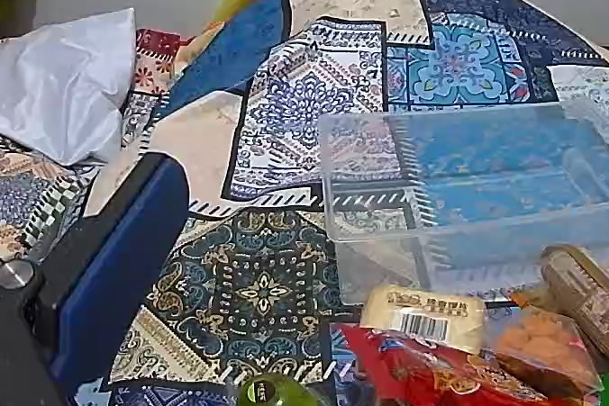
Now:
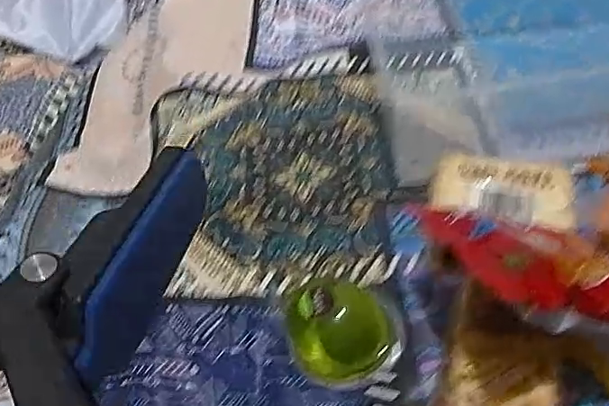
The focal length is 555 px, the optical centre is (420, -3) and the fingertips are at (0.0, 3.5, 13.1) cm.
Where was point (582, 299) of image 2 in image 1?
[451, 404]
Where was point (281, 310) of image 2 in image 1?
[235, 396]
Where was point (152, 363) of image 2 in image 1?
out of view
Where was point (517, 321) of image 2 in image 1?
out of view
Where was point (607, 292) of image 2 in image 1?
[476, 400]
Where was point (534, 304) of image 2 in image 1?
out of view
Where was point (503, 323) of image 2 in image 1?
out of view
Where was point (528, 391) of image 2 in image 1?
out of view
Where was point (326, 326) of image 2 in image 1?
out of view
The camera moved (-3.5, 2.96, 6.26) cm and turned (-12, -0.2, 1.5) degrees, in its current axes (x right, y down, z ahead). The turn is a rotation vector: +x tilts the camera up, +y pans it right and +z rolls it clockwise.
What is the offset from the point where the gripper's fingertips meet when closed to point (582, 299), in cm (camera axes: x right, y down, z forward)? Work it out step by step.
Same point in image 1: (451, 404)
Lens distortion: too large to triangulate
Estimated depth ≈ 15.7 cm
Right of the camera ≈ 5.3 cm
Down from the camera ≈ 9.9 cm
Offset = (right, down, depth) - fingertips = (5.3, 9.9, 15.7) - (0.0, 3.5, 13.1) = (5.3, 6.4, 2.6) cm
Would the fingertips close on that exact spot? no
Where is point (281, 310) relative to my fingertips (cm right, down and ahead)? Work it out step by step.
Same point in image 1: (235, 396)
Lens distortion: too large to triangulate
Estimated depth ≈ 23.8 cm
Right of the camera ≈ -6.9 cm
Down from the camera ≈ 15.5 cm
Offset = (right, down, depth) - fingertips = (-6.9, 15.5, 23.8) - (0.0, 3.5, 13.1) = (-6.9, 12.0, 10.7) cm
Would the fingertips close on that exact spot? no
